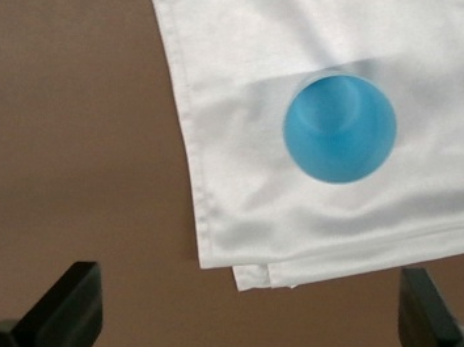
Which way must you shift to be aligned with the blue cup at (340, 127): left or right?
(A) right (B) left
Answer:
A
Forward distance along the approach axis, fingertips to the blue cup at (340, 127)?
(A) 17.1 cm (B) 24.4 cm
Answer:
B
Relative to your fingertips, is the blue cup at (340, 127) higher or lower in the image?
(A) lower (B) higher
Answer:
B
